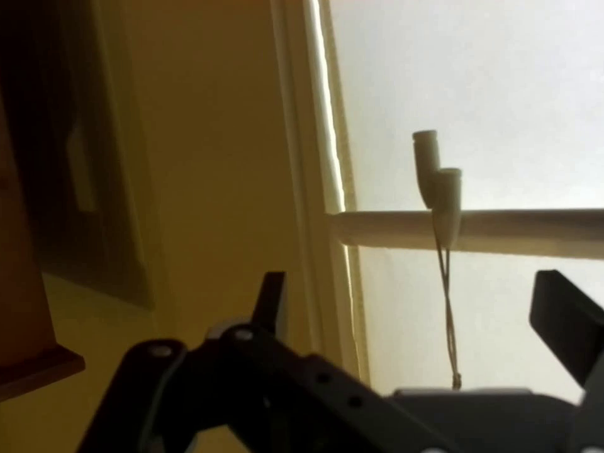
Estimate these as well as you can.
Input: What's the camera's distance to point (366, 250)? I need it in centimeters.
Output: Approximately 24.1 cm.
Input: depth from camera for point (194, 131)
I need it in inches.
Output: 11.7 in, roughly.
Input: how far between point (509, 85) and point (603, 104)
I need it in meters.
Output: Best guess: 0.034 m.
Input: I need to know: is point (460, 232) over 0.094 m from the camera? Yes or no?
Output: Yes
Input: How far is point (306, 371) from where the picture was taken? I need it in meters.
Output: Depth: 0.093 m.
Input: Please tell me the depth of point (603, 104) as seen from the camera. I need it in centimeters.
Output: Around 15.8 cm.
